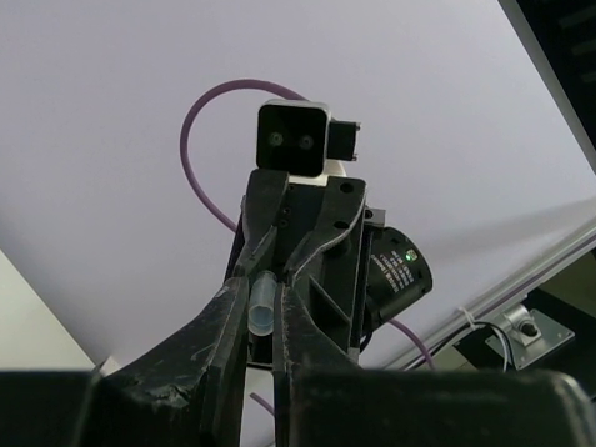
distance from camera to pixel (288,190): 27.0 centimetres
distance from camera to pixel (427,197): 82.6 centimetres
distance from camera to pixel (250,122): 78.1 centimetres
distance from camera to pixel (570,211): 85.8 centimetres
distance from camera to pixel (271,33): 76.8 centimetres
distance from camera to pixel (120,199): 77.2 centimetres
